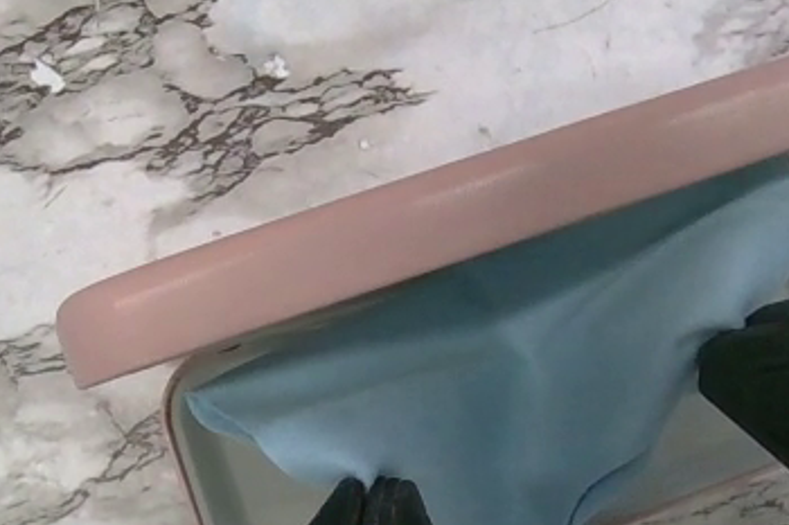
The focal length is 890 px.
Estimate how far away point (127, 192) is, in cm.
21.3
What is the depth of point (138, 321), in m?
0.129
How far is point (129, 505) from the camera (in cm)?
20.8
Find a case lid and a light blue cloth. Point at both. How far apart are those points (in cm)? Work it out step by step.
Case lid: at (258, 278), depth ≈ 13.0 cm
Light blue cloth: at (512, 384), depth ≈ 15.9 cm
Offset across the image ≈ 4.3 cm
Depth offset = 15.9 - 13.0 = 2.9 cm
Distance = √(offset across the image² + depth offset²) = √(4.3² + 2.9²) = 5.2 cm
